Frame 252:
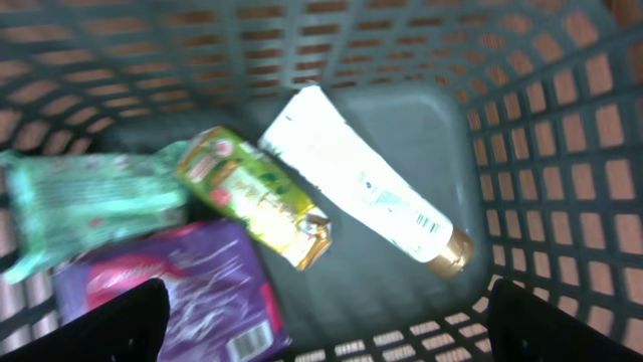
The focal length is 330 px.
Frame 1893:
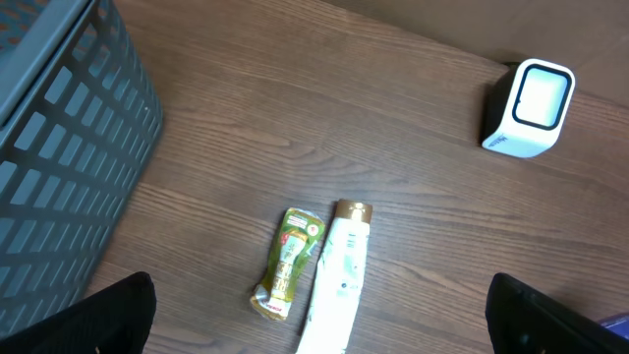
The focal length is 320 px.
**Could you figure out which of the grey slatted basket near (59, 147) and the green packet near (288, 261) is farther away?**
The green packet.

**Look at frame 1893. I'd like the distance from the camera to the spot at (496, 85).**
50.8 cm.

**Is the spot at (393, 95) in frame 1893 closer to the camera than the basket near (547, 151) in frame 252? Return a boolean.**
False

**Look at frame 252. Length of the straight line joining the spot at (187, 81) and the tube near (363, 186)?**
16.5 cm.

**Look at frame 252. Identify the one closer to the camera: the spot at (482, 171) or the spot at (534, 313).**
The spot at (534, 313).

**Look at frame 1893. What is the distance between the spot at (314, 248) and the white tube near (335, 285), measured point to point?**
6.0 cm.

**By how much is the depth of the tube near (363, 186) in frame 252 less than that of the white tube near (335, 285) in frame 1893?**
11.2 cm.

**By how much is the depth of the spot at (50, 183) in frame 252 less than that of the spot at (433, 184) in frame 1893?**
28.2 cm.

